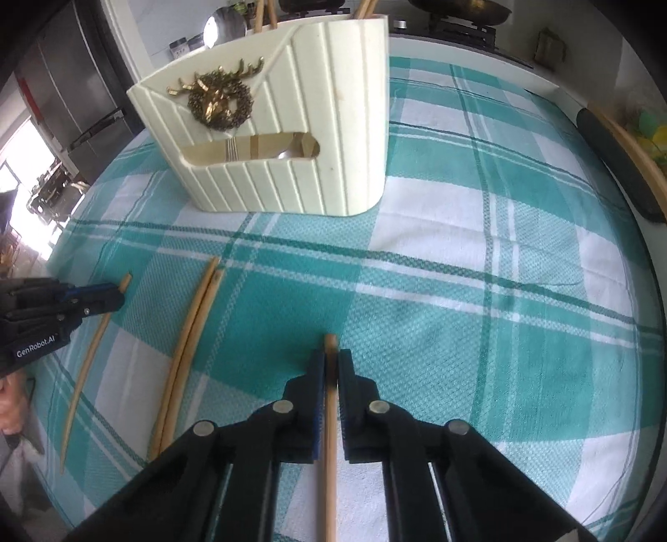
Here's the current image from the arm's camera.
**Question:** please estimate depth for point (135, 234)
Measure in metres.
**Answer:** Approximately 0.198 metres.

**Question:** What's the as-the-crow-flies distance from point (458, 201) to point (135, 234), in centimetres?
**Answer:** Close to 29.1 centimetres.

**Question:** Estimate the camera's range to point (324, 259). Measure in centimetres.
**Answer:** It's about 15.6 centimetres away.

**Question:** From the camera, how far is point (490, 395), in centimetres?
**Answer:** That's 10.8 centimetres.

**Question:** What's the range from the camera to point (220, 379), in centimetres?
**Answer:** The depth is 13.0 centimetres.

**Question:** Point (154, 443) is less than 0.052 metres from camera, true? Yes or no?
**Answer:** no

